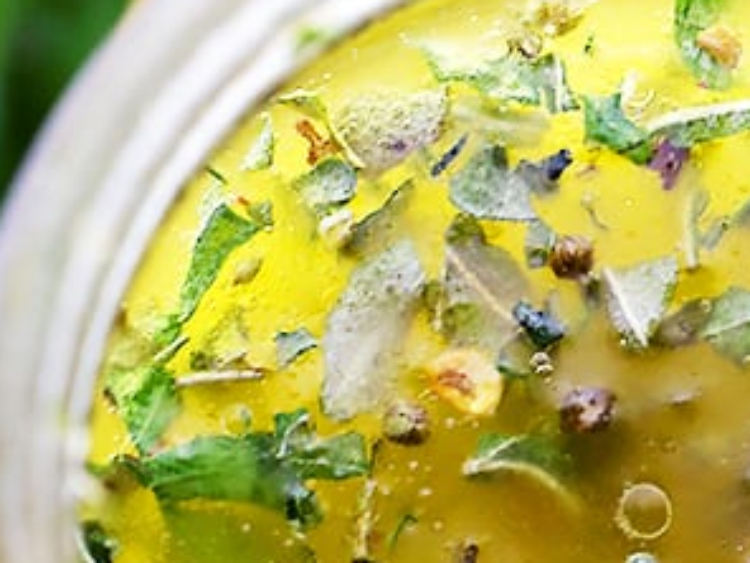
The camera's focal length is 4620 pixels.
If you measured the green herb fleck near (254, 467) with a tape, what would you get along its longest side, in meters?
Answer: 0.013 m
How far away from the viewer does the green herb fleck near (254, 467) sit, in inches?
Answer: 9.5 in
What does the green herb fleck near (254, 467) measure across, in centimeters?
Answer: 0.4 cm
